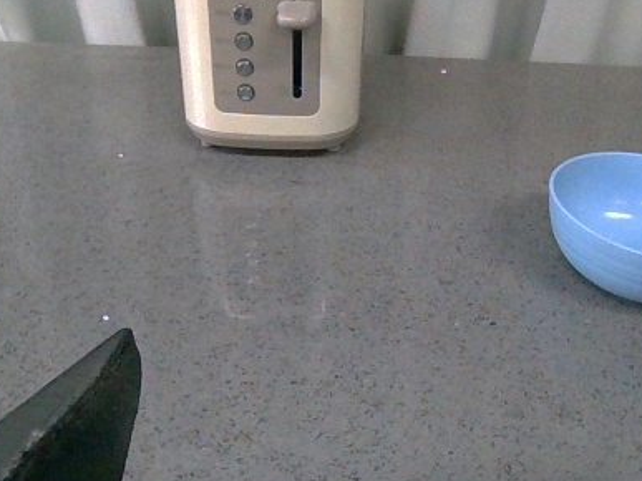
In terms of distance to the camera, between pixel 312,315 and pixel 186,161 the larger belongs to pixel 186,161.
Between pixel 433,174 and pixel 393,85, the more distant from the lens is pixel 393,85.
Out of pixel 634,62 and pixel 75,176, the one further from the camera is pixel 634,62.
As the crow flies, pixel 433,174 to pixel 440,4 is 292 mm.
The camera sees pixel 440,4 at a depth of 736 mm.
The straight-line distance between pixel 312,315 and pixel 393,85 is 395 mm.
